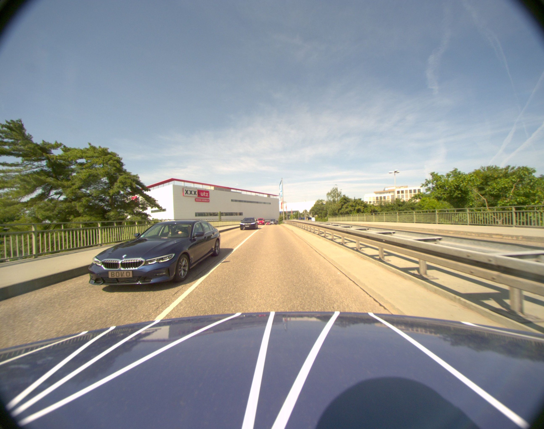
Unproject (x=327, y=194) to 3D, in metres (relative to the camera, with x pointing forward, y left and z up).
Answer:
(45.02, -12.83, 5.34)

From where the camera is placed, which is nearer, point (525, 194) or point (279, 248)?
point (279, 248)

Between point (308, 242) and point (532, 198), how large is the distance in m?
21.0

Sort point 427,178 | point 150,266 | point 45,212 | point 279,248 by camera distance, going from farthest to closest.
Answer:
point 427,178, point 45,212, point 279,248, point 150,266

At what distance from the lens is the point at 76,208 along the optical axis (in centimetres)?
1497

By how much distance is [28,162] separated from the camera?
15814 millimetres

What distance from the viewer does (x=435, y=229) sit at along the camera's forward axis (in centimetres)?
1296

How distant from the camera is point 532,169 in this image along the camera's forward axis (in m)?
15.7

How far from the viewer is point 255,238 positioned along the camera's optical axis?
14158 millimetres

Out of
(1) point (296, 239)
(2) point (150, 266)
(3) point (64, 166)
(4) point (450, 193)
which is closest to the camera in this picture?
(2) point (150, 266)

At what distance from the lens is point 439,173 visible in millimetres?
19553

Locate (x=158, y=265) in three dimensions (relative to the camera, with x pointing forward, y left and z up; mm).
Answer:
(3991, 2403, -1019)

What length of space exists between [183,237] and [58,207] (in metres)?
16.0

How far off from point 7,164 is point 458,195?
36031 mm

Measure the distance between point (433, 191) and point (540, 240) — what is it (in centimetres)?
1521

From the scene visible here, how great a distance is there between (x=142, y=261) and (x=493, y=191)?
2631cm

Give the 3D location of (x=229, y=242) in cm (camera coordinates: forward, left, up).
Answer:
(1218, 276, -164)

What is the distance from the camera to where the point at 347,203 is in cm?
3755

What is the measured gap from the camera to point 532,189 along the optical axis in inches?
638

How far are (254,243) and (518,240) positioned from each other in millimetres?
12138

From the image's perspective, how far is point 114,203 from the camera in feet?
59.2

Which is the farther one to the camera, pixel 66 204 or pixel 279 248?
pixel 66 204

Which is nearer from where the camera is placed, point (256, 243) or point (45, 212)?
point (256, 243)
